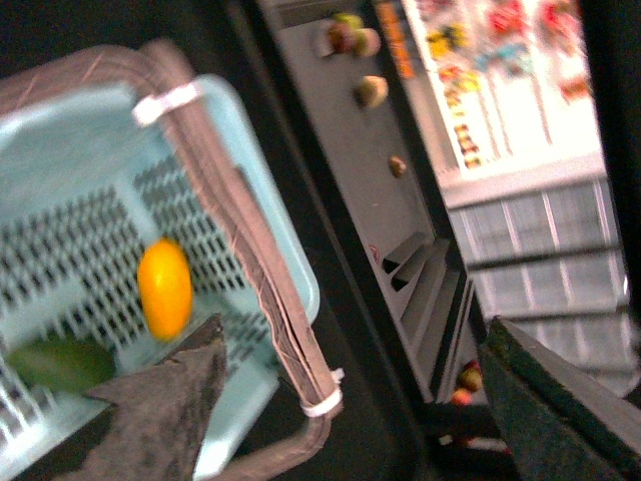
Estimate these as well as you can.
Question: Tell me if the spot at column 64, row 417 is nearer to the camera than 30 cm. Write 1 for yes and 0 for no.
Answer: 0

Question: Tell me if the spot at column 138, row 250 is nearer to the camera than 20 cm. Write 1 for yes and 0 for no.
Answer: 0

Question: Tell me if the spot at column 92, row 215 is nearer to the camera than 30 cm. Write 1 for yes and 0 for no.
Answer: 0

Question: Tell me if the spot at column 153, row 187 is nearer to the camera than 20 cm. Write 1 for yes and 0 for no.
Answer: 0

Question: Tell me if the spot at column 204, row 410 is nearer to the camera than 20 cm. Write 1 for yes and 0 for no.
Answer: 1

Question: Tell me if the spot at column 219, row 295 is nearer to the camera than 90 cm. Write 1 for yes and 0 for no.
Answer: 1

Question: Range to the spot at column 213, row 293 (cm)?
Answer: about 46.3 cm

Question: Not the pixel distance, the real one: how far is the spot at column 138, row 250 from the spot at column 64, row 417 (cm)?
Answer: about 18.5 cm

